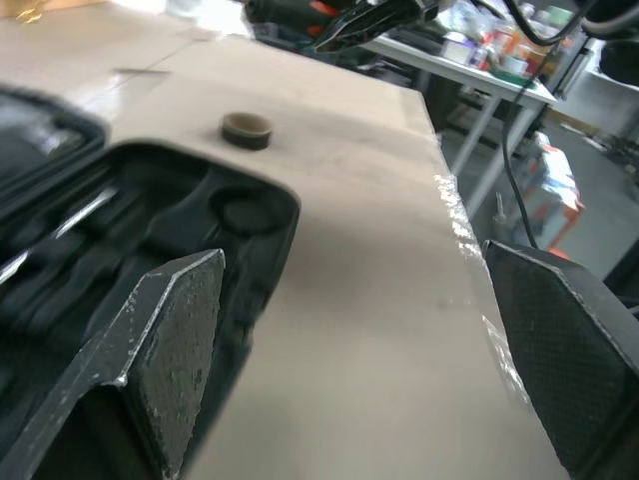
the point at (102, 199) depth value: 231 mm
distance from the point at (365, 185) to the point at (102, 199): 226 mm
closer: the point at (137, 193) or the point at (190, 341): The point at (190, 341)
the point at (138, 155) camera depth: 272 mm
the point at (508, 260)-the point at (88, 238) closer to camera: The point at (508, 260)
